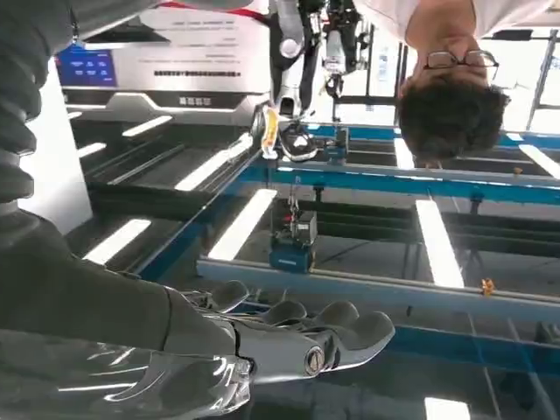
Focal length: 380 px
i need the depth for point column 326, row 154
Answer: 449 centimeters
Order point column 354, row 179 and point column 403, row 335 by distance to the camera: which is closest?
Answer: point column 403, row 335
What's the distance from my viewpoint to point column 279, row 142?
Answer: 223 centimeters
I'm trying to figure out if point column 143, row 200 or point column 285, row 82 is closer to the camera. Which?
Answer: point column 285, row 82
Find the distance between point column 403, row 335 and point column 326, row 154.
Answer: 271 centimeters
